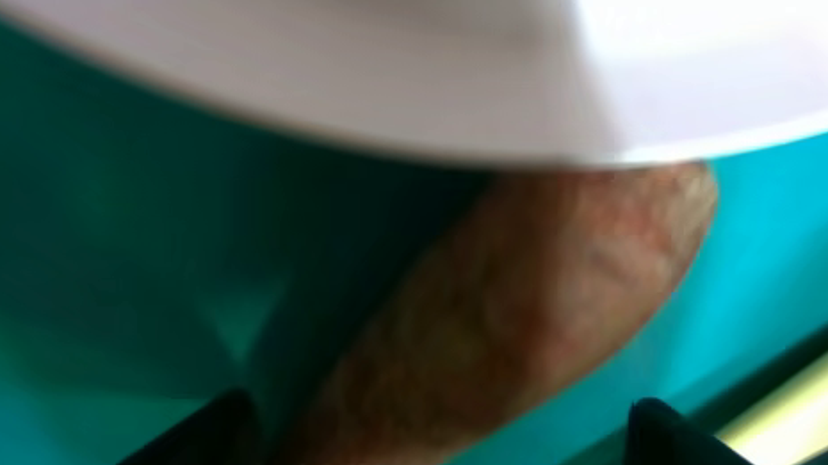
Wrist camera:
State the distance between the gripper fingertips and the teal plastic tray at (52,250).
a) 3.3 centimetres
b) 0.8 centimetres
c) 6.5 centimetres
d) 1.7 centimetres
c
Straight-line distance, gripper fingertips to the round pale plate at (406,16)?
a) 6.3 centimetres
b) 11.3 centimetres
a
